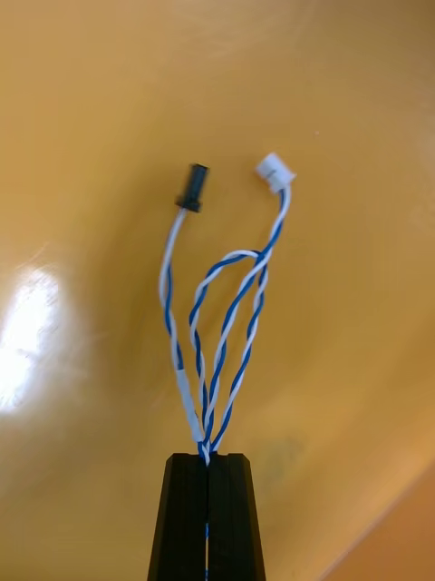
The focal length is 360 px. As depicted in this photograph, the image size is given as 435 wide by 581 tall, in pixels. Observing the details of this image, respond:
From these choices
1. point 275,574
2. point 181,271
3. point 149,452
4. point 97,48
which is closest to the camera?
point 97,48

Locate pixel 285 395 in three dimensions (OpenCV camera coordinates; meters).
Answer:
(0.025, 0.035, 0.121)

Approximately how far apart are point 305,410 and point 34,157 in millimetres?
112

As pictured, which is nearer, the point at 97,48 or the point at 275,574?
the point at 97,48

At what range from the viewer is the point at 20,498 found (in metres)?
0.128

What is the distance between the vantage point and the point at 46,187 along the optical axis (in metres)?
0.088

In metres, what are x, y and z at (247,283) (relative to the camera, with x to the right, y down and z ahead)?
(0.011, -0.002, 0.104)

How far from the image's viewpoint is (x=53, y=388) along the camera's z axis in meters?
0.111

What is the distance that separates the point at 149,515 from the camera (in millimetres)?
138

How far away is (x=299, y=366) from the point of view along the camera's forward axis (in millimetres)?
117

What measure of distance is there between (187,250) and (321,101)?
5.0 cm

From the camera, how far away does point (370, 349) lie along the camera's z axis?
0.383 feet

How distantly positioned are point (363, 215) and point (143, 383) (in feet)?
0.270

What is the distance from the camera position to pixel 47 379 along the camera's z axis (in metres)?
0.109

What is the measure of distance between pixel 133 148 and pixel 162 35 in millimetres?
25

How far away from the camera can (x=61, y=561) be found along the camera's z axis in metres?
0.143

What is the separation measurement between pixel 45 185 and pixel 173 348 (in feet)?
0.186

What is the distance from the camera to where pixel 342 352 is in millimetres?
116

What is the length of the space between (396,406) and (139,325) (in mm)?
96

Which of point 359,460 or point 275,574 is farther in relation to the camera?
point 275,574

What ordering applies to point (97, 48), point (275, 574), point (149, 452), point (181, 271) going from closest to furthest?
point (97, 48), point (181, 271), point (149, 452), point (275, 574)

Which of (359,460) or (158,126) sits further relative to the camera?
(359,460)

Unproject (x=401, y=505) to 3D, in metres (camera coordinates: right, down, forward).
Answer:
(0.080, 0.090, 0.148)
